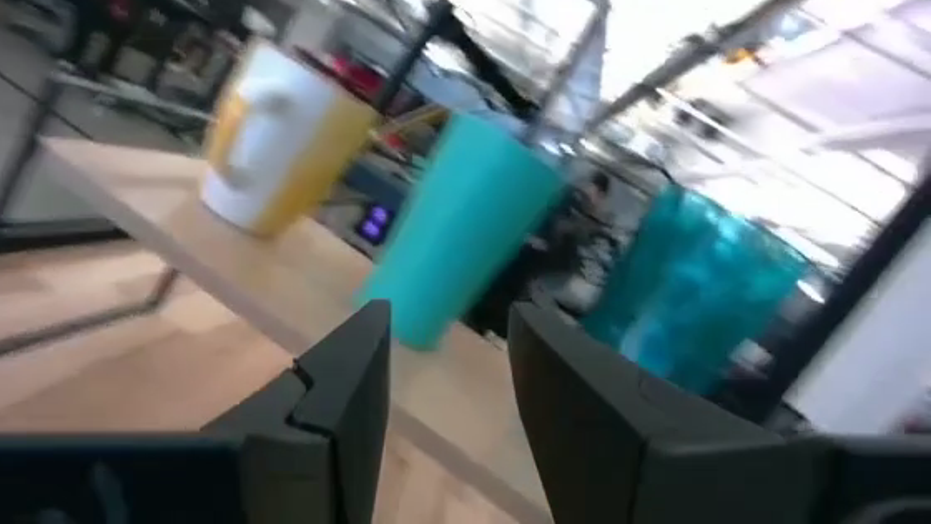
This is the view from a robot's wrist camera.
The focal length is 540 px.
Determine the physical width of the orange cup @ [275, 135]. (in centimetres) Round it. Don't use digits.

eight centimetres

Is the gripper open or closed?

It's open.

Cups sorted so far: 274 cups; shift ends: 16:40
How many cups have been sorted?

274 cups have been sorted so far.

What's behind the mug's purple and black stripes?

The mug isn't purple and black; it's white and yellow.

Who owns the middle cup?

I can't tell who owns the cup from the photo.

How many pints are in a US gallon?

There are 8 pints in a US gallon.

